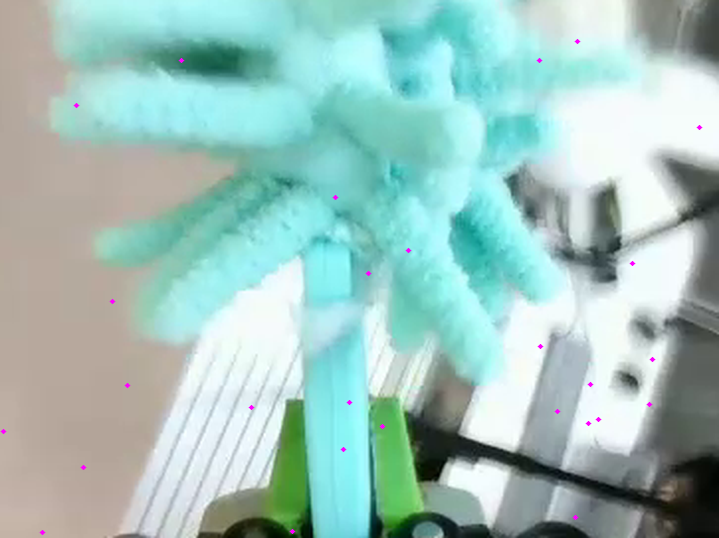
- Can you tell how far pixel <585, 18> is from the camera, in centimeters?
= 71.2
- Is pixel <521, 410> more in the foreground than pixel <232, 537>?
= no
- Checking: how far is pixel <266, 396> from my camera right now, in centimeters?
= 95.3
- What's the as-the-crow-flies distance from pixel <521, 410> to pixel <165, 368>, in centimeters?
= 67.3
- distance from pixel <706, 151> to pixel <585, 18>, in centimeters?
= 24.3
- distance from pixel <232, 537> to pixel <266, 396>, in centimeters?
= 86.4
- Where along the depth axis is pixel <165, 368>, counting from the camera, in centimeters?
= 69.5
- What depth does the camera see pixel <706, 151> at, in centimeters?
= 81.0
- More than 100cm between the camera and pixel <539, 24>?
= no
